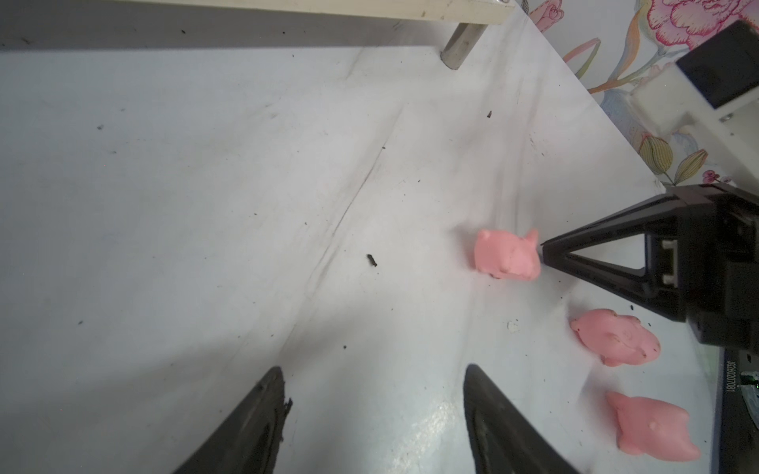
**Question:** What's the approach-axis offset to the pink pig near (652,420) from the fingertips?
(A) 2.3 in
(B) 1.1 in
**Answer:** (B) 1.1 in

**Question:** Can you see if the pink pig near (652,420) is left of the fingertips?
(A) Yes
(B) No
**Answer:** (B) No

